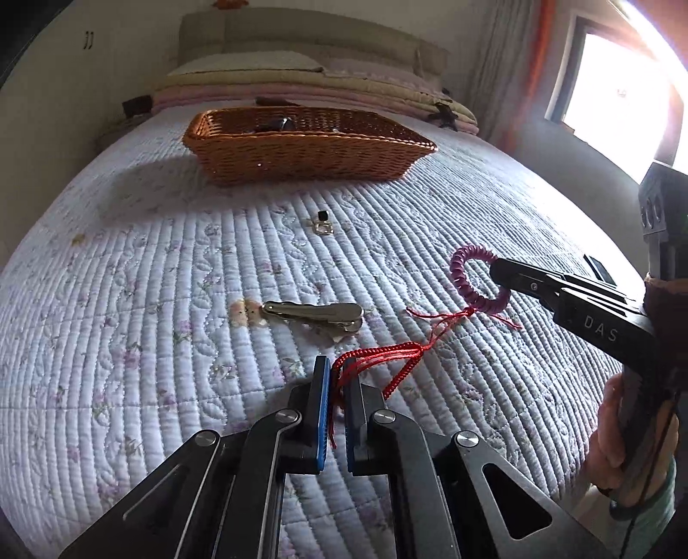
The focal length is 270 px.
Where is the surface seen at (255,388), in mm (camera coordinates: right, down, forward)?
(-39, 44, 116)

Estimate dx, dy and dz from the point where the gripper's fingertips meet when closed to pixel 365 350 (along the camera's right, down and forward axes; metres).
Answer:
(0.014, -0.006, 0.002)

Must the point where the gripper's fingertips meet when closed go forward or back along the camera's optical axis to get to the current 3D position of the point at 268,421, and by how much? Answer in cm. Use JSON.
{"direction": "back", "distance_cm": 6.0}

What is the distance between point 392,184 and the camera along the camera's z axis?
0.31 metres

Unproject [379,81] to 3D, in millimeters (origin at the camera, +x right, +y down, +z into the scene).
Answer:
(197, -1033, 972)

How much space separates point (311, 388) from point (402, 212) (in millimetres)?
216

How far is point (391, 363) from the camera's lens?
0.14 metres

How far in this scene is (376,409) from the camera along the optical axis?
83 mm

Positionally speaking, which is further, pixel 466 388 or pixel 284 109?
pixel 284 109

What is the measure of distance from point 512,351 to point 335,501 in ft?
0.50

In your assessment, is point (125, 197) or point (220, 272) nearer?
point (220, 272)

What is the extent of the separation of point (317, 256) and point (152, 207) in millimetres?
177

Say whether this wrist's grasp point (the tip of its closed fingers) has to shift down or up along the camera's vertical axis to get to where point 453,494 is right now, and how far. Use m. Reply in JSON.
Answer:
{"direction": "down", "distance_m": 0.017}

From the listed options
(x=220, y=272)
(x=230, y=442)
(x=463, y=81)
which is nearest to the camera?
(x=230, y=442)

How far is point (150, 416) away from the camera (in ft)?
0.31

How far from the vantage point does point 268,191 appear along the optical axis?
0.25m

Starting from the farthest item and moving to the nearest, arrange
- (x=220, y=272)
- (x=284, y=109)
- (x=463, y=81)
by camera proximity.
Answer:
(x=463, y=81) > (x=284, y=109) > (x=220, y=272)

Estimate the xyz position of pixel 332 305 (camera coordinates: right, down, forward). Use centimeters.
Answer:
(-0.3, 0.6, 14.7)

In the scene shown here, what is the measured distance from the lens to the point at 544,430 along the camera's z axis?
4.60 inches

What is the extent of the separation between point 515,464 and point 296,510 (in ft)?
0.39

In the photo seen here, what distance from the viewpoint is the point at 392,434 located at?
66 mm

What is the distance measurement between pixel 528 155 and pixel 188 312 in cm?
225.6

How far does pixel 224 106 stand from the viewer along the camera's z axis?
2.207 feet

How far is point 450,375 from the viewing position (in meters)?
0.14

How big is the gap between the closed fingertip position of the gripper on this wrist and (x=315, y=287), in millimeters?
57

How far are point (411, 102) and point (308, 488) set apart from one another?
1509mm

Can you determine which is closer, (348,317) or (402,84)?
(348,317)
